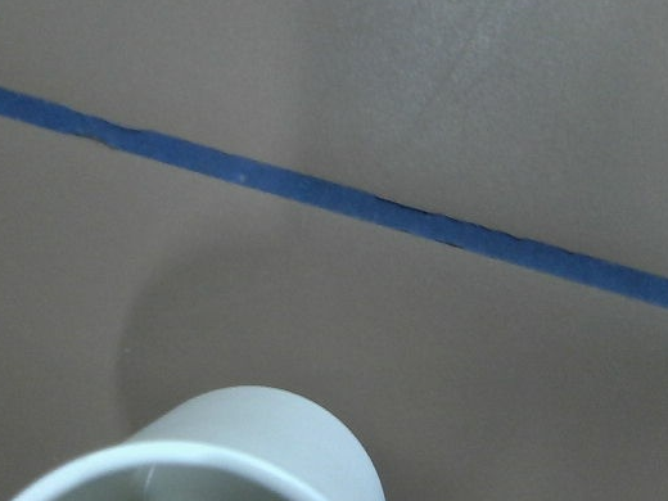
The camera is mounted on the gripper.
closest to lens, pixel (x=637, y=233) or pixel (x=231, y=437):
pixel (x=231, y=437)
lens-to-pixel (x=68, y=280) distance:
21.1 cm
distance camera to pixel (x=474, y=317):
20.7 cm
